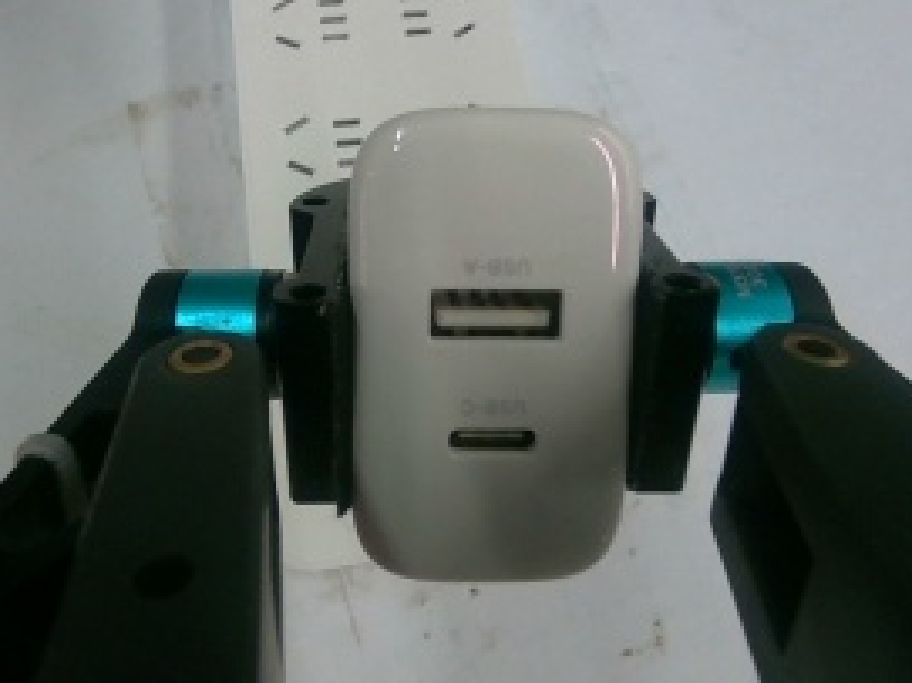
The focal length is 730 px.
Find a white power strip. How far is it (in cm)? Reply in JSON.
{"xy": [368, 1], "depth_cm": 22.5}
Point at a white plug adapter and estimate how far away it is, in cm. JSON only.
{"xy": [493, 206], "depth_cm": 8.8}
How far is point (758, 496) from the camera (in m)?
0.072
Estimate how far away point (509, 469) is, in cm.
9.3
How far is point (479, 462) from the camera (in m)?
0.092
